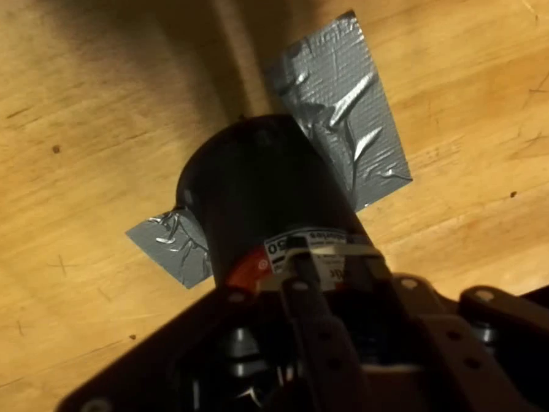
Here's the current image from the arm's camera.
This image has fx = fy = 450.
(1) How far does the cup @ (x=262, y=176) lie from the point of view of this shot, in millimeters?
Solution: It's roughly 211 millimeters from the lens.
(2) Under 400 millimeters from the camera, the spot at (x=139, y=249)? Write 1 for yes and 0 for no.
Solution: 1
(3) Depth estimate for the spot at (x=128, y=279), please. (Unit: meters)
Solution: I'd estimate 0.290 meters.
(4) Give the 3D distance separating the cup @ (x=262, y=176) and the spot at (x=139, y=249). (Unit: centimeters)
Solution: About 10.9 centimeters, straight-line.
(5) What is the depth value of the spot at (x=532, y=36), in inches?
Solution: Roughly 9.6 inches from the viewpoint.
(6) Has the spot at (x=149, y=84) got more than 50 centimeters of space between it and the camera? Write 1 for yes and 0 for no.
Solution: 0
